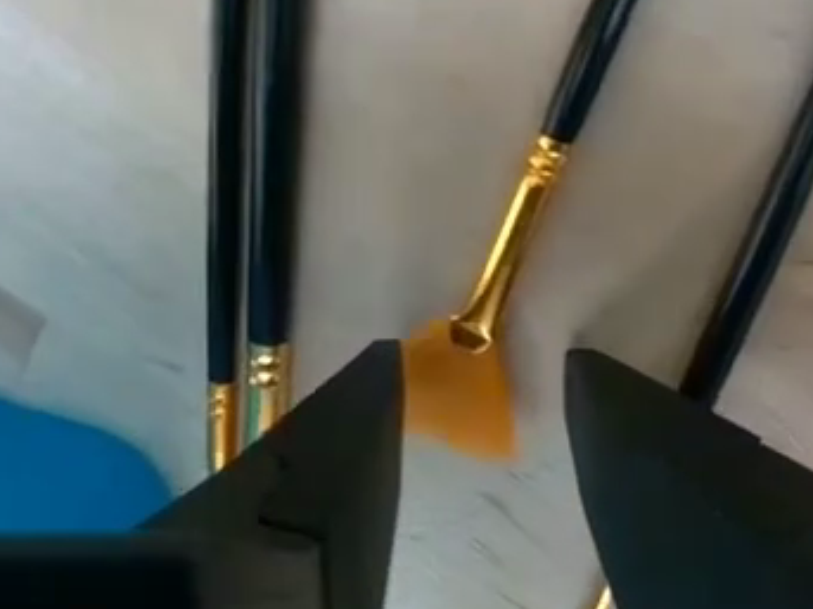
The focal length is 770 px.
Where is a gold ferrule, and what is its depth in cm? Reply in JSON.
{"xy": [475, 325], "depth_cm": 10.6}
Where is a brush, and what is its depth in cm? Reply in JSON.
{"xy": [461, 411], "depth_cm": 11.2}
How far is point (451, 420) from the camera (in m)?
0.112
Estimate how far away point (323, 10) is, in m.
0.097
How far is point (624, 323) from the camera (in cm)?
10.3
